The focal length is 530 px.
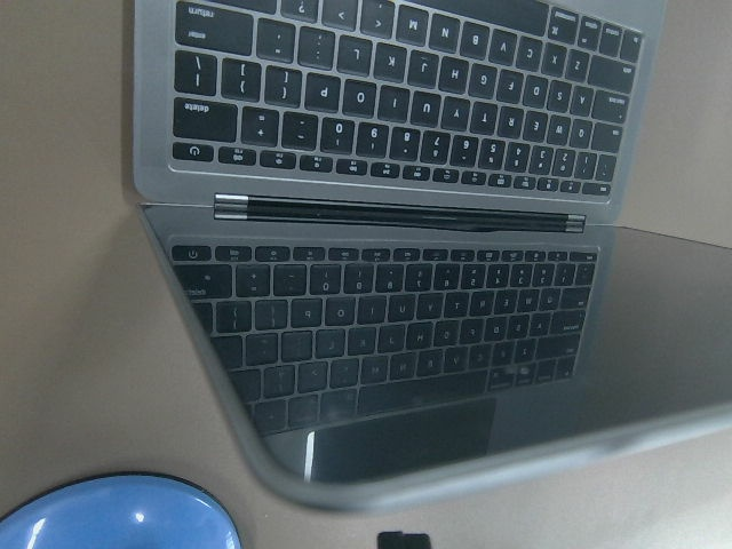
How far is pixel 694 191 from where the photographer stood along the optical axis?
0.405 meters

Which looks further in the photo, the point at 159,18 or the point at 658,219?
the point at 658,219

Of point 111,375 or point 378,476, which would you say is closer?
point 378,476

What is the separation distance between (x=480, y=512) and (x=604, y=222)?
0.227 m

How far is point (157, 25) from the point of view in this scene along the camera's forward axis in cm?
21.2

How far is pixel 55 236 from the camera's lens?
0.733 feet

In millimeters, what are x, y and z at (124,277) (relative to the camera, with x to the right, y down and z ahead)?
(-109, 0, 240)

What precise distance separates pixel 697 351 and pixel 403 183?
18.3 cm

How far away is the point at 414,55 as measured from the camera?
0.863ft

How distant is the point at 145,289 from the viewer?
0.245 m

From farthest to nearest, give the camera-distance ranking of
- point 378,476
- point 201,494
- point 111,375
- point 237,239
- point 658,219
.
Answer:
point 658,219 > point 201,494 > point 111,375 > point 237,239 > point 378,476

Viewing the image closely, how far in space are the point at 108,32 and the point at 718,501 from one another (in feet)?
2.229

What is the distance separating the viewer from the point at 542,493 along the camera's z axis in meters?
0.420

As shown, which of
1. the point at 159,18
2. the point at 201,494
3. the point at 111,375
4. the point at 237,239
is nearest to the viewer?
the point at 237,239

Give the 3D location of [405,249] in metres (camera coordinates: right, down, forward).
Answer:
(0.015, -0.011, 0.202)

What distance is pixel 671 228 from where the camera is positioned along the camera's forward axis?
1.327 feet

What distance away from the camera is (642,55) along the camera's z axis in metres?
0.333

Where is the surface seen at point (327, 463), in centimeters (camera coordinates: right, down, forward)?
(-0.5, 2.2, 6.2)

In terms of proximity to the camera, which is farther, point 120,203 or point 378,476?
point 120,203

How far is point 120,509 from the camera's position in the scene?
0.258m

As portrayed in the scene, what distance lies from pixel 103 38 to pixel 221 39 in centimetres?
4.6

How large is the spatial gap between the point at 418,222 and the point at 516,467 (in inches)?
8.97

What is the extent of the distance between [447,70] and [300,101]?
8.2cm
